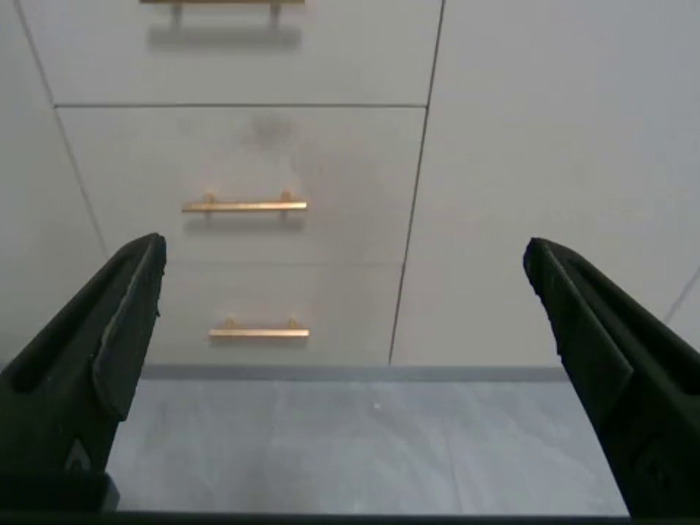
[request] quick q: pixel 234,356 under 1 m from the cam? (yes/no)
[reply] yes
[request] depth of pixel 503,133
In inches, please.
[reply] 23.1 in
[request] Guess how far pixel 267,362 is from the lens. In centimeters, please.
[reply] 85.9 cm
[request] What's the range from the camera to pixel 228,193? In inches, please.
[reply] 23.7 in
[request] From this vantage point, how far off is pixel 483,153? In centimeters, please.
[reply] 60.3 cm
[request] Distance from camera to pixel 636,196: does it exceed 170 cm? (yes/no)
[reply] no
